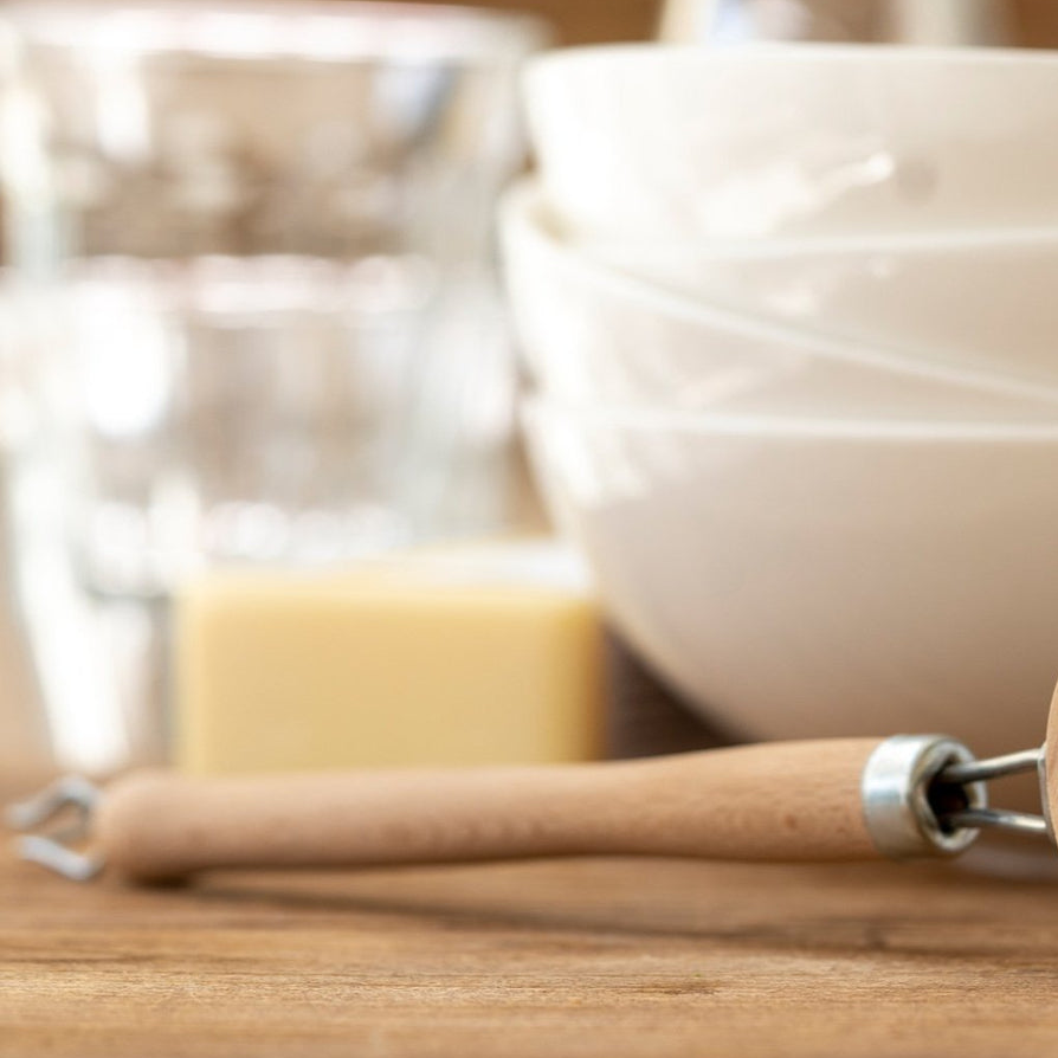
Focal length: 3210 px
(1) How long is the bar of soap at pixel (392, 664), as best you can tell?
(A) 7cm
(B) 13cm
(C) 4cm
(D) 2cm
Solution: A
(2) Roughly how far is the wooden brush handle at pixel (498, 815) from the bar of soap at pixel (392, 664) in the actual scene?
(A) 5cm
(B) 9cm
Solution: B
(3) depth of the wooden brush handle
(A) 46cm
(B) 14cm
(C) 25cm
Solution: A
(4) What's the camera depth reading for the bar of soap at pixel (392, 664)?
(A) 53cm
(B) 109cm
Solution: A
